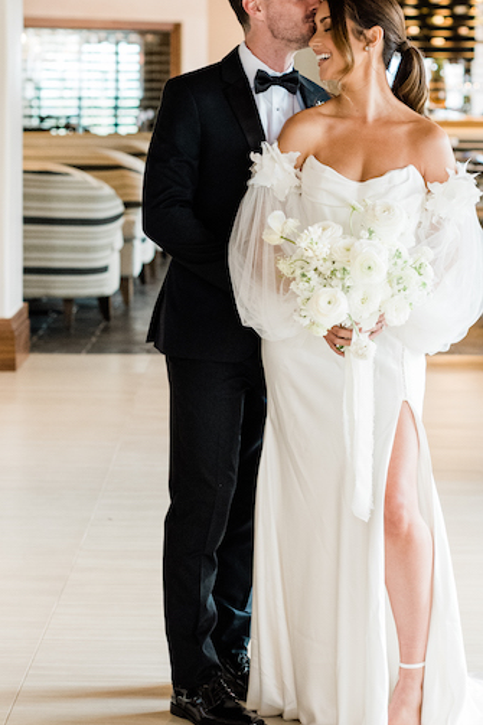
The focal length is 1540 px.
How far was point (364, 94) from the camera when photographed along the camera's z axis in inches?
119

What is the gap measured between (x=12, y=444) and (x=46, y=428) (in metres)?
0.28

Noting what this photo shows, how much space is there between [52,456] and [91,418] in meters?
0.63

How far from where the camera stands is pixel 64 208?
8.70 m

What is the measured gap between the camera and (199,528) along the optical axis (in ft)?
10.6

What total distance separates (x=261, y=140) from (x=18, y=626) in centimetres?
143

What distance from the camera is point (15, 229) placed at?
730 centimetres

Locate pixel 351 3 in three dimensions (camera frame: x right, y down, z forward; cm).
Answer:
(21, -70, 294)

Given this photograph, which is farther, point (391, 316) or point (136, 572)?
point (136, 572)

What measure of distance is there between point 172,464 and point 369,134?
80 centimetres

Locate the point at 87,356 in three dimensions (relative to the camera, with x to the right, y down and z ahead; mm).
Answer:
(-755, -34, 7671)

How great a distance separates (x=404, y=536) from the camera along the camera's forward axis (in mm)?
3050

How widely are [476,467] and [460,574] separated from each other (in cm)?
123

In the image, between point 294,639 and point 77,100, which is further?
point 77,100

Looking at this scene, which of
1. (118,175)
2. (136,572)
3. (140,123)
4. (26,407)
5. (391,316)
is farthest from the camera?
(140,123)

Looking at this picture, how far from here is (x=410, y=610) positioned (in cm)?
307

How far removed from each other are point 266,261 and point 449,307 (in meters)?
0.37

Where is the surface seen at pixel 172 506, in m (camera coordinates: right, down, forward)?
(-0.14, 0.30, 3.27)

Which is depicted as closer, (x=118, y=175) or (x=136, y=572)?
(x=136, y=572)

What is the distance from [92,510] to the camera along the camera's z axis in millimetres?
4908

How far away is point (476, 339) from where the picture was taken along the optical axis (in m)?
8.10

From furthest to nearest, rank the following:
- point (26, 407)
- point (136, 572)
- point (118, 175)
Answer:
1. point (118, 175)
2. point (26, 407)
3. point (136, 572)

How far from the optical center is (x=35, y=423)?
6.12 meters
